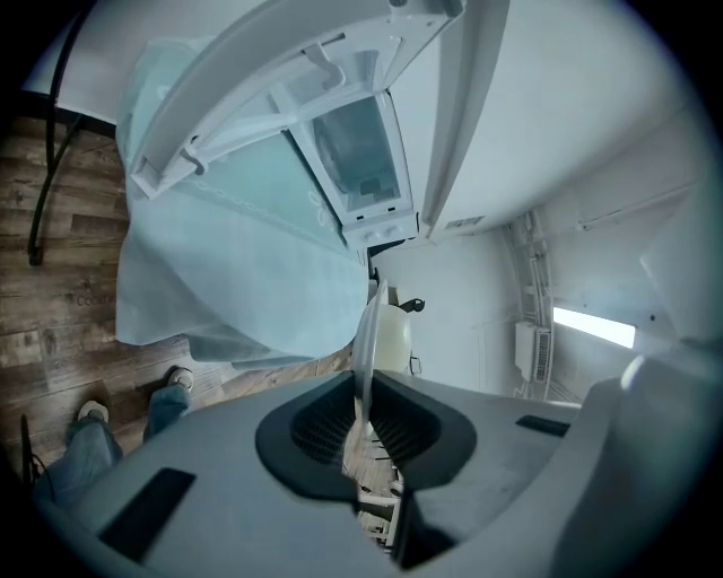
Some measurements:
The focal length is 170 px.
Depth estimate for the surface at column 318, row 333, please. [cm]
35.0
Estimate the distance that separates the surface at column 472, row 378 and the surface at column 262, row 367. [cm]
351.8
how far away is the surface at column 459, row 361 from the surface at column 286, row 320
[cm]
331.9
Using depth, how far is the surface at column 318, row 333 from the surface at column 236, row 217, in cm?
26.1
